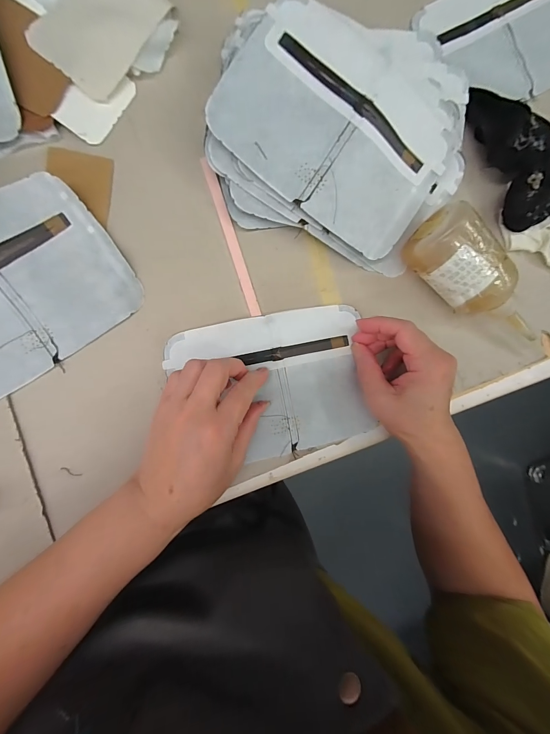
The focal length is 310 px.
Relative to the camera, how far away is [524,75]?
0.327m

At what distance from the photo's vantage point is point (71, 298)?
0.266 meters

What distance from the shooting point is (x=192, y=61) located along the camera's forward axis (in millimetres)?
277

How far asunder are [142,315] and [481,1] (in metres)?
0.469

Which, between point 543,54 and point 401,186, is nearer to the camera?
point 401,186

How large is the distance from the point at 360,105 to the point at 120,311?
10.55 inches

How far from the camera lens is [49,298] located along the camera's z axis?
263 millimetres

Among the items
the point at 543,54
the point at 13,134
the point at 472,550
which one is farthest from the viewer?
the point at 543,54

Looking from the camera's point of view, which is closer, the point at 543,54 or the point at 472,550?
the point at 472,550

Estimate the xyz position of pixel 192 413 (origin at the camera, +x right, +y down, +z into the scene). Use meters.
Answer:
(-0.060, 0.034, 0.223)

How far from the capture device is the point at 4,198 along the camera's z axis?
0.787 ft

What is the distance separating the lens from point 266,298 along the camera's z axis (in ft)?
0.965

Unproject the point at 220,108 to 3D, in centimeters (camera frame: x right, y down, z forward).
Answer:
(-4.4, -20.8, 24.7)

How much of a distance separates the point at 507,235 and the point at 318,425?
0.941ft

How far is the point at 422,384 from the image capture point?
25.5 centimetres

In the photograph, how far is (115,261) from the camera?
0.875 ft

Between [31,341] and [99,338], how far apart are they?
5.2 cm

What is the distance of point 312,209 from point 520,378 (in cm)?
29.4

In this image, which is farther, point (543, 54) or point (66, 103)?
point (543, 54)

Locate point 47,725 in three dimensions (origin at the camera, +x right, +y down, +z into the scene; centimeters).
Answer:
(-13.2, 20.8, 17.8)

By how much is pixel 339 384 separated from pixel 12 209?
1.033 ft

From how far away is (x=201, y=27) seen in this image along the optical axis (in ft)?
0.904

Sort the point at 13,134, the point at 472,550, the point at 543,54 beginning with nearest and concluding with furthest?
the point at 13,134 < the point at 472,550 < the point at 543,54
